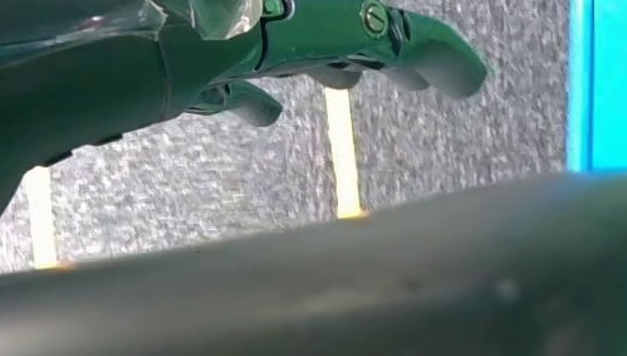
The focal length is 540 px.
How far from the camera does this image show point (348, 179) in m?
0.437

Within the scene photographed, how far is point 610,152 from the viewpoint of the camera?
259 millimetres

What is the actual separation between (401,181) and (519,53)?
0.129 meters

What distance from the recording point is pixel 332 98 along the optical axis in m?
0.439

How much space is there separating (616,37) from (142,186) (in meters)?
0.378

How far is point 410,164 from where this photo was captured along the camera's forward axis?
0.425 meters

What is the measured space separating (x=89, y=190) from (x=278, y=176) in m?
0.177

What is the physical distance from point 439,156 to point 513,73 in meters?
0.082

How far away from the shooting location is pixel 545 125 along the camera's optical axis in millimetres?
393

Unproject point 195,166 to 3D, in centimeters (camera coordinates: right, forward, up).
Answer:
(-9.9, 46.7, 0.9)

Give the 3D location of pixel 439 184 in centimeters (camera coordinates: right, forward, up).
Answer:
(9.9, 41.9, -0.5)

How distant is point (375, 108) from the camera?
43.2 cm

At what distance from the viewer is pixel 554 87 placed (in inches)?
15.33

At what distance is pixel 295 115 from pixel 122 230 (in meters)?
0.188

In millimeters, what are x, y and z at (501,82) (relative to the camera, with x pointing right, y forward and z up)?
(141, 402, 71)

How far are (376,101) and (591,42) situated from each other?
19.0 cm

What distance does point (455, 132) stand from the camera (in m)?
0.414

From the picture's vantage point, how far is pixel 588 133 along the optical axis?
0.265 metres
